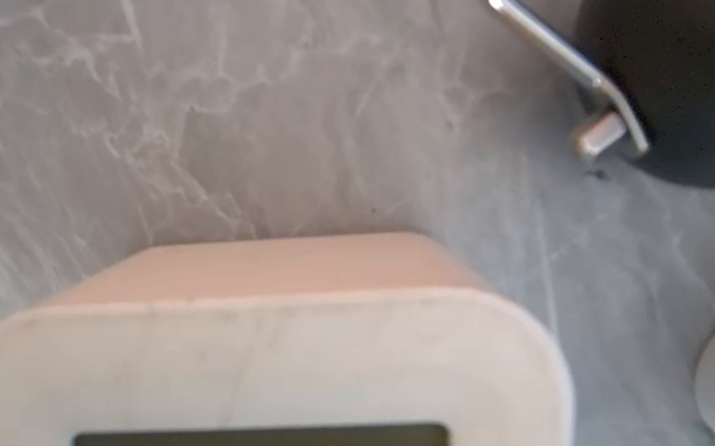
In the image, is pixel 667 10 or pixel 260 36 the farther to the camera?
pixel 260 36

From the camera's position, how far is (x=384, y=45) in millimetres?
106

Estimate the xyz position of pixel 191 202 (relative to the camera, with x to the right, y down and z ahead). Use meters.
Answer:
(-0.032, -0.003, 0.105)

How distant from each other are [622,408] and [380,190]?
6.5 cm

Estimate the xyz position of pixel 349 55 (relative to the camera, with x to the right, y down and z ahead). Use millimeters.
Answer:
(-2, -27, 105)

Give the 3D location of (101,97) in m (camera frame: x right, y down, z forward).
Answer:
(-0.047, -0.021, 0.102)

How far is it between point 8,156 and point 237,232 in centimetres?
4.5

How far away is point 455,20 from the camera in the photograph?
0.348ft

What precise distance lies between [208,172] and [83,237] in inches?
1.08

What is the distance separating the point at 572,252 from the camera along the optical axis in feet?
0.368

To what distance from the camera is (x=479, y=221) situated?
0.361ft

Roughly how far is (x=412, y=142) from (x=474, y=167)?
1.2cm

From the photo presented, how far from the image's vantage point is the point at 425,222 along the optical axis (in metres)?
0.109

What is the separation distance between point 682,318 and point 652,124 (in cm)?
5.0

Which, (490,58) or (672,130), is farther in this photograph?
(490,58)

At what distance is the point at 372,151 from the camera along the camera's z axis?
10.7cm

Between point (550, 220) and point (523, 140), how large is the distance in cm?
1.5

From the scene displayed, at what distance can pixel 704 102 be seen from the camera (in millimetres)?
77

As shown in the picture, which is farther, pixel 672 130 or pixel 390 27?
pixel 390 27

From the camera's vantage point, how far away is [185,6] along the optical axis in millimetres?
102

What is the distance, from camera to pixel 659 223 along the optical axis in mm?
113
